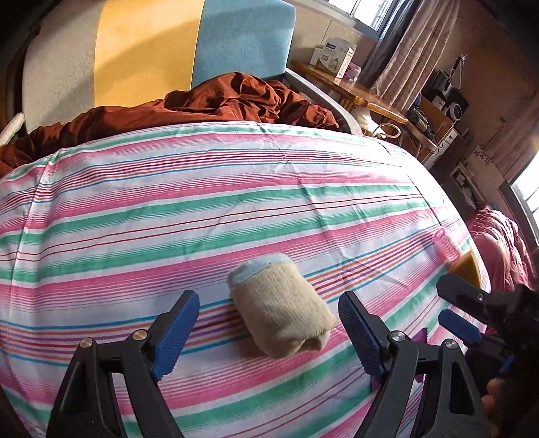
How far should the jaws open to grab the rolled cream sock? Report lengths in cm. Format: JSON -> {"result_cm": 5.2}
